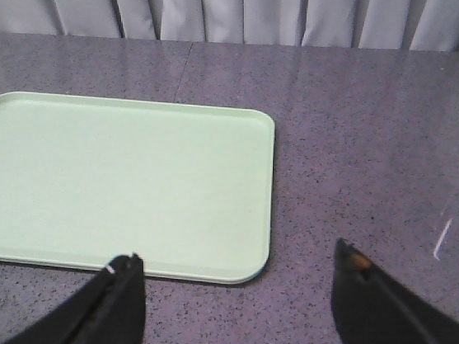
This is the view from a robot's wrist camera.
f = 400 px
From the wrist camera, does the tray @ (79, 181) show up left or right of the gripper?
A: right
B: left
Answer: B
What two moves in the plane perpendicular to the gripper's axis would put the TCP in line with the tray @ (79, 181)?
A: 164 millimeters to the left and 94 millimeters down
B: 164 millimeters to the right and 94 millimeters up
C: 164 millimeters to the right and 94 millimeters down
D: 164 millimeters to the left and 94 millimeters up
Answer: A
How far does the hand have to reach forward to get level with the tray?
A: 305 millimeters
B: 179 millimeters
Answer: A
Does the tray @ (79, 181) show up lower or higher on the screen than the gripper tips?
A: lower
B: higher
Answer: B
